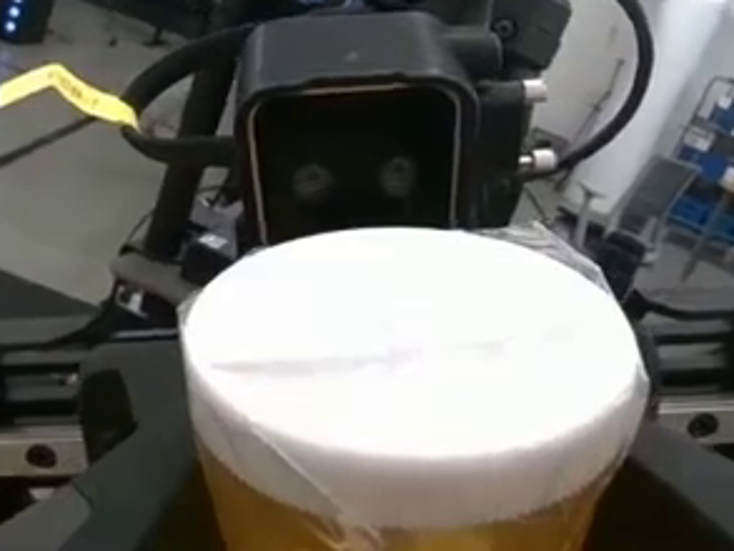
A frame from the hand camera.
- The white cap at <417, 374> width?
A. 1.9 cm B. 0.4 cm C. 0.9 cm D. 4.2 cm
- D. 4.2 cm
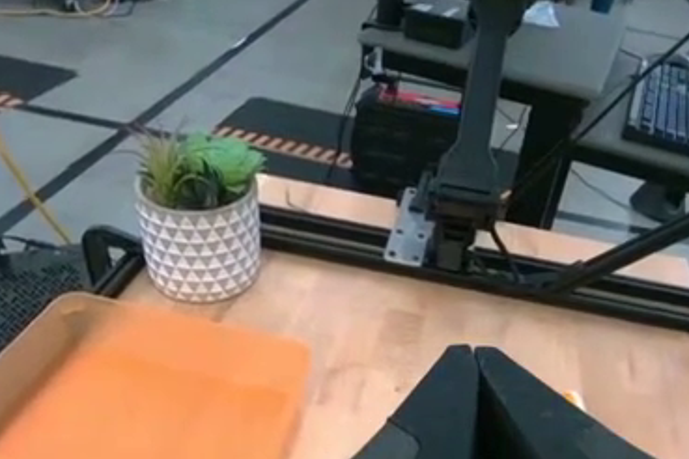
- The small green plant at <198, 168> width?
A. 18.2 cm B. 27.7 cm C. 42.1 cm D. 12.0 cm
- D. 12.0 cm
